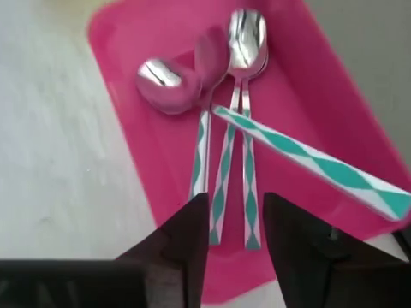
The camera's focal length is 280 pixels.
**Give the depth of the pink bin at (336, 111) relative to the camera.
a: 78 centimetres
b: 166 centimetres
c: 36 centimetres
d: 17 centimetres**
d

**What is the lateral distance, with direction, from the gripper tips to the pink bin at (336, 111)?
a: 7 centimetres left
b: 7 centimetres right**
b

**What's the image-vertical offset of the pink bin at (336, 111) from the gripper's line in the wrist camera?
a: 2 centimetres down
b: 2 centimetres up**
b

